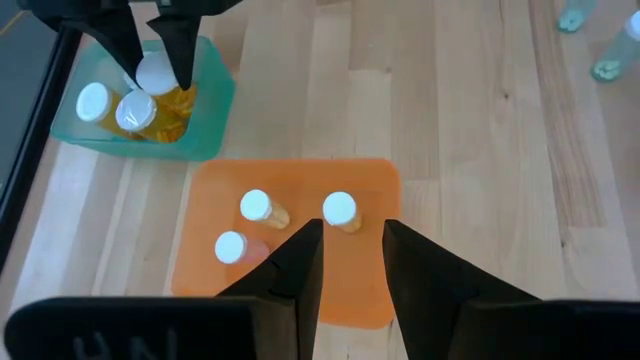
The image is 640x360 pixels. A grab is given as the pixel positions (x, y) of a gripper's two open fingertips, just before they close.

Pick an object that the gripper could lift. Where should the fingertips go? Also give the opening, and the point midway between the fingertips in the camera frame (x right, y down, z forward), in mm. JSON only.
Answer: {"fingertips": [[237, 211], [301, 213]], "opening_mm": 64, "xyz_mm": [-50, 27, 302]}

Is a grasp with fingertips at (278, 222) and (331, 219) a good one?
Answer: No

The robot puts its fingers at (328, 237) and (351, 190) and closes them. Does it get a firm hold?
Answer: Yes

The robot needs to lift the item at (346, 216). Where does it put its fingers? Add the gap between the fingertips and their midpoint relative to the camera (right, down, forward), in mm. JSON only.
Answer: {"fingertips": [[323, 233], [365, 198]], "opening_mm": 48, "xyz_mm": [19, 28, 284]}

